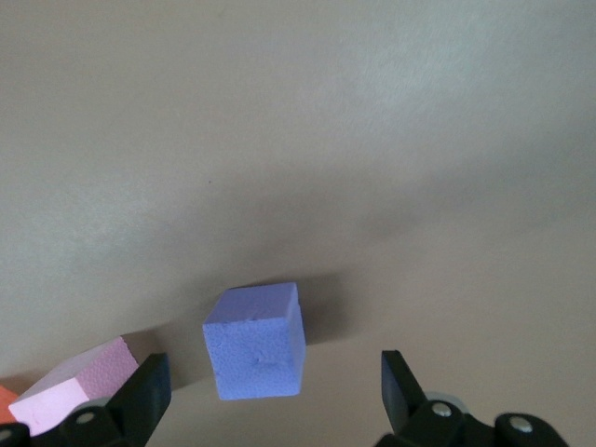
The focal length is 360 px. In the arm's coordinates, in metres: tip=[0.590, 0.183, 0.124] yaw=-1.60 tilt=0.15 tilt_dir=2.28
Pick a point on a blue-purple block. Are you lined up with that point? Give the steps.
Blue-purple block: at (253, 331)
Spot straight below the gripper: (302, 266)
Error right in the picture ≈ -0.025 m
Error up in the picture ≈ -0.021 m
Picture right, in the arm's axes = (cos(yaw), sin(yaw)) = (cos(-1.60), sin(-1.60)) = (-0.029, -1.000)
Picture up, in the arm's axes = (-sin(yaw), cos(yaw)) = (1.000, -0.029)
Move = error right × picture right + error up × picture up = -0.025 × (-0.029, -1.000) + (-0.021) × (1.000, -0.029) = (-0.020, 0.026) m
Target = tip + move = (0.590, 0.183) + (-0.020, 0.026) = (0.570, 0.209) m
Distance to move = √((-0.020)² + 0.026²) = 0.033 m
Lined up (within 0.02 m)? 0.033 ≥ 0.02, so no
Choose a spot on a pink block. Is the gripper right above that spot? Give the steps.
Pink block: at (96, 372)
Spot straight below the gripper: (302, 266)
Error right in the picture ≈ -0.158 m
Error up in the picture ≈ -0.077 m
Picture right, in the arm's axes = (cos(yaw), sin(yaw)) = (cos(-1.60), sin(-1.60)) = (-0.029, -1.000)
Picture up, in the arm's axes = (-sin(yaw), cos(yaw)) = (1.000, -0.029)
Move = error right × picture right + error up × picture up = -0.158 × (-0.029, -1.000) + (-0.077) × (1.000, -0.029) = (-0.072, 0.160) m
Target = tip + move = (0.590, 0.183) + (-0.072, 0.160) = (0.518, 0.343) m
Distance to move = √((-0.072)² + 0.160²) = 0.175 m
Lined up (within 0.02 m)? 0.175 ≥ 0.02, so no
